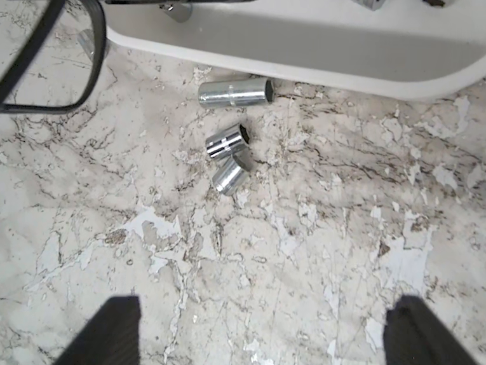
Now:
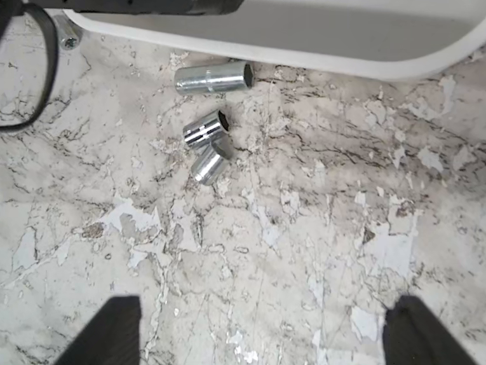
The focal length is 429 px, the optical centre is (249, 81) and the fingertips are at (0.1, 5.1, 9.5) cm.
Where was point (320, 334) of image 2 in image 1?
[335, 344]
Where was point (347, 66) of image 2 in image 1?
[365, 84]
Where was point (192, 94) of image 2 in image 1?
[215, 107]
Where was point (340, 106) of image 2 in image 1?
[357, 123]
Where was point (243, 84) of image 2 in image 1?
[263, 100]
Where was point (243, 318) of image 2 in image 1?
[260, 326]
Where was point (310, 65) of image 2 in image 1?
[328, 82]
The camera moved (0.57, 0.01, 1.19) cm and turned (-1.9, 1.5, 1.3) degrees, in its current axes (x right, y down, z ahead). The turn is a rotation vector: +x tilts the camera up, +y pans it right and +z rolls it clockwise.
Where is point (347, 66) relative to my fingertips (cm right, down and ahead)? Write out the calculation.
In image 1: (365, 84)
Lens distortion: small
Without the rotation = (365, 84) rotated by (1.9, -1.5, -1.3) degrees = (353, 67)
Shift in x = 353 - 347 = 6 px, too small to triangulate
Depth: about 17.2 cm
Right of the camera = (x - centre x) * depth / focal length = (347 - 249) * 17.2 / 429 = 3.9 cm
Down from the camera = (y - centre y) * depth / focal length = (66 - 81) * 17.2 / 429 = -0.6 cm
From the fingertips = (right, down, depth) - fingertips = (3.9, -0.6, 17.2) - (0.1, 5.1, 9.5) = (3.8, -5.7, 7.7) cm
Between the fingers? no
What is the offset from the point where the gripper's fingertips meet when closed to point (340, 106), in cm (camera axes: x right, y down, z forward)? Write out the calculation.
In image 1: (357, 123)
Lens distortion: small
Without the rotation = (357, 123) rotated by (1.9, -1.5, -1.3) degrees = (346, 106)
Shift in x = 346 - 340 = 6 px, too small to triangulate
Depth: about 23.8 cm
Right of the camera = (x - centre x) * depth / focal length = (340 - 249) * 23.8 / 429 = 5.0 cm
Down from the camera = (y - centre y) * depth / focal length = (106 - 81) * 23.8 / 429 = 1.4 cm
From the fingertips = (right, down, depth) - fingertips = (5.0, 1.4, 23.8) - (0.1, 5.1, 9.5) = (4.9, -3.7, 14.3) cm
Between the fingers? no
